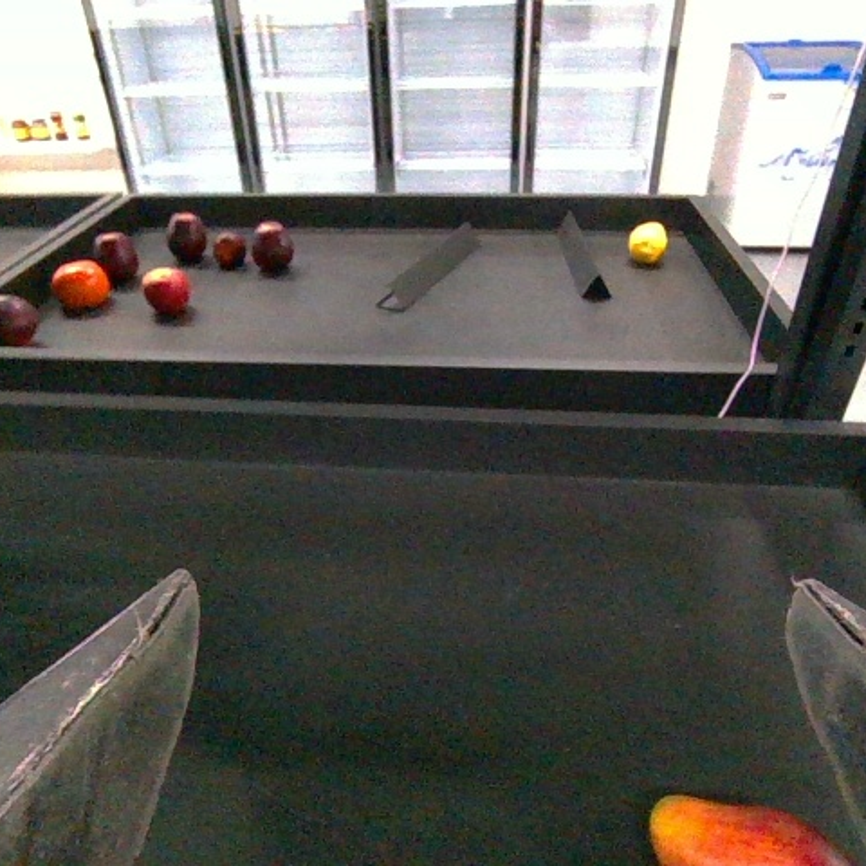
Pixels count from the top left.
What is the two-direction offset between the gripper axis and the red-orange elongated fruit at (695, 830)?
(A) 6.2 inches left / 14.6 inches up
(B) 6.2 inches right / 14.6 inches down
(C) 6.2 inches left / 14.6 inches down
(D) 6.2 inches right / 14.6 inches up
B
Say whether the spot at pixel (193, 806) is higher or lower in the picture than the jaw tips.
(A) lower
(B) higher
A
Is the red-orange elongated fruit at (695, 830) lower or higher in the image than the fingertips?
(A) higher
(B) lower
B
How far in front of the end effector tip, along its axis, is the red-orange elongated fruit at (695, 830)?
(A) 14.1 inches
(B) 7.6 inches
B
